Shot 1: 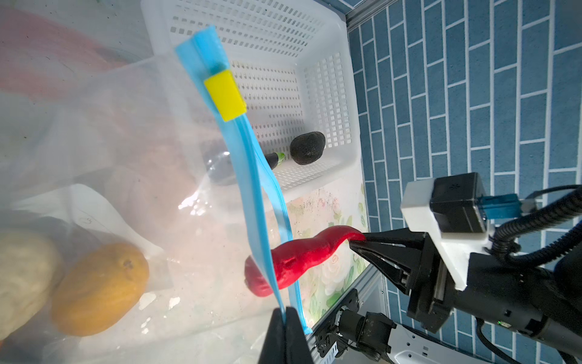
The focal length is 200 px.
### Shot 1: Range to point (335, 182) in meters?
0.558

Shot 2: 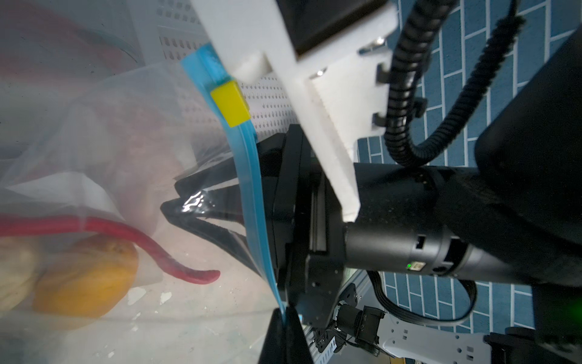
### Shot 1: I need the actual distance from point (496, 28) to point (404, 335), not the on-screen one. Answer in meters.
0.644

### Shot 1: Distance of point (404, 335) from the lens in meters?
0.425

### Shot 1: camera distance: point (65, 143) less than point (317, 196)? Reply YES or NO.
YES

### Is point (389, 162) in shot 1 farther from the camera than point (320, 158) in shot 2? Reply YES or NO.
YES

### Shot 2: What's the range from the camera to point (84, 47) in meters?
0.221

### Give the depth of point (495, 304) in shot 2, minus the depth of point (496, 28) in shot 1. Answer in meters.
0.110

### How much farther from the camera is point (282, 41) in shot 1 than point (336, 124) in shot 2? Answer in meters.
0.287

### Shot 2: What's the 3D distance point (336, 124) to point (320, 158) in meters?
0.016

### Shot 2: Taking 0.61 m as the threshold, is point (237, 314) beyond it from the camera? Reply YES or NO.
NO

